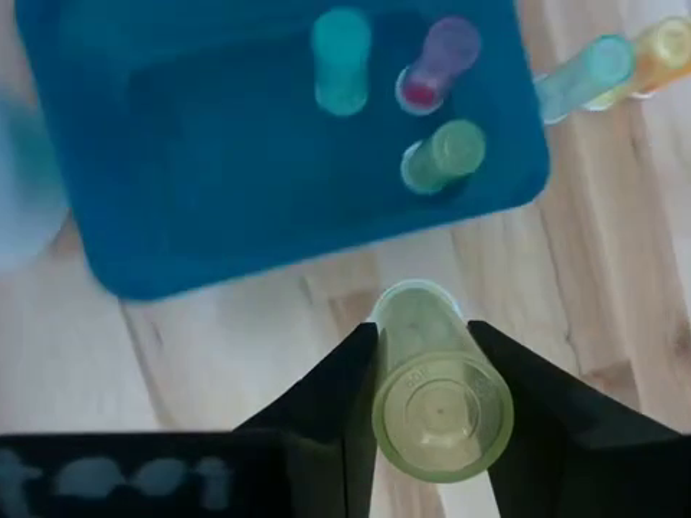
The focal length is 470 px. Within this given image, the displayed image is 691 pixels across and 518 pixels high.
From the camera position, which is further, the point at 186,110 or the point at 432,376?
the point at 186,110

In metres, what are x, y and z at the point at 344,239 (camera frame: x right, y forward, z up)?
(0.000, 0.223, 0.009)

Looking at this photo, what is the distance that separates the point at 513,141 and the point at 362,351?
0.486 ft

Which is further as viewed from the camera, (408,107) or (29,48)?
(408,107)

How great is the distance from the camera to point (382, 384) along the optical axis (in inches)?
3.05

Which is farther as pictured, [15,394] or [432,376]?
[15,394]

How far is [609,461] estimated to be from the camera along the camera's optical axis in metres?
0.048

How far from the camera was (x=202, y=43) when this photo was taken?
9.24 inches

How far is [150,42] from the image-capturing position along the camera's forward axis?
22.5cm

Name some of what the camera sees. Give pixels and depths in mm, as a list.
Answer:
- yellow-green pill bottle [429,377]: 75 mm
- basket [182,158]: 240 mm

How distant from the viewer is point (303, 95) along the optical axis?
0.242m

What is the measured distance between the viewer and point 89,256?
0.176 metres

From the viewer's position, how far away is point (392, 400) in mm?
76

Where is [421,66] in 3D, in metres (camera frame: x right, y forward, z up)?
(0.032, 0.196, 0.082)

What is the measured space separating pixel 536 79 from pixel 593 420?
9.41 inches

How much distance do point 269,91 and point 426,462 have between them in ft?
0.690

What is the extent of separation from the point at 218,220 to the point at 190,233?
0.049 feet

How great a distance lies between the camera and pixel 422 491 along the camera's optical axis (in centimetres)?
25.3
